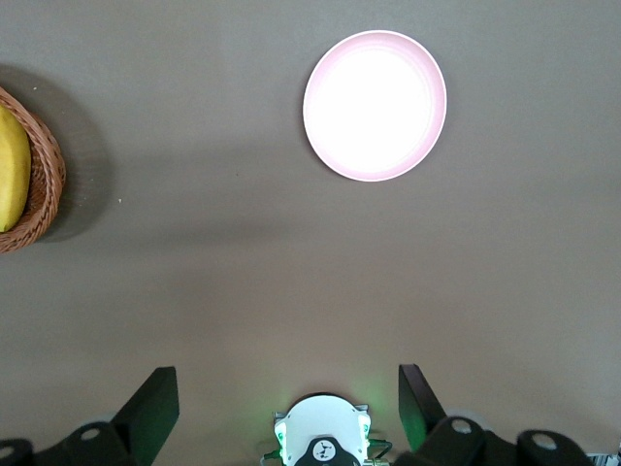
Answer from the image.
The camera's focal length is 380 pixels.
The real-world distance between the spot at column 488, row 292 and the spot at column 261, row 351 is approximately 0.413 metres.
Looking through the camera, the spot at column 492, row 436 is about 0.106 metres away.
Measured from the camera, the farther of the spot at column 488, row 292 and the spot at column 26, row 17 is the spot at column 488, row 292.
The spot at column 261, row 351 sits 0.676 metres from the camera.
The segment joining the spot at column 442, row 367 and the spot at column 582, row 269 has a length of 0.297 metres.
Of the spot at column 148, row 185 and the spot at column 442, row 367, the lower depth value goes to the spot at column 148, row 185.
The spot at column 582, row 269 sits 0.639 metres from the camera.
